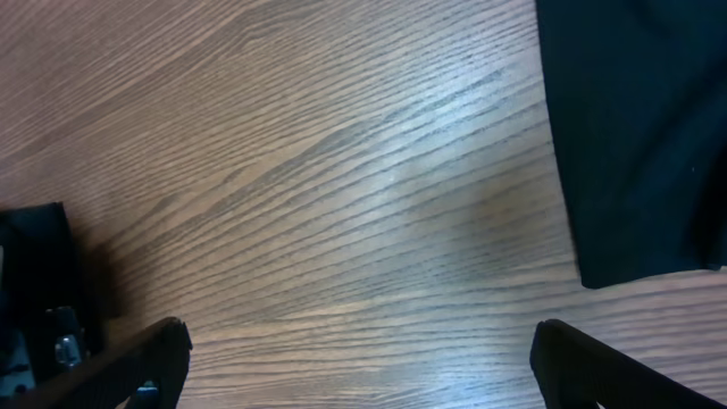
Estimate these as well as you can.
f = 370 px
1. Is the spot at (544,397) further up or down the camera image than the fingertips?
down
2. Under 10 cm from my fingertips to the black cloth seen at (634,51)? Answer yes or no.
no
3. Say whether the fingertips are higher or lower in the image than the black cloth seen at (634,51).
lower
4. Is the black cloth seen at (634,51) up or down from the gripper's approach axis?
up
